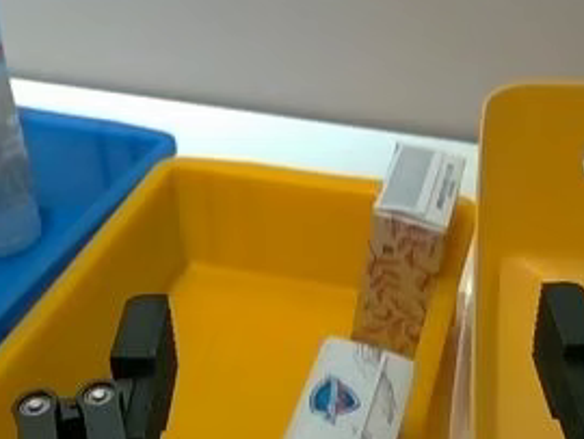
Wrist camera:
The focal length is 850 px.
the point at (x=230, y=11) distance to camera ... 0.625 m
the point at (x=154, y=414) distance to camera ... 0.155 m
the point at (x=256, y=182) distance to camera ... 0.452 m
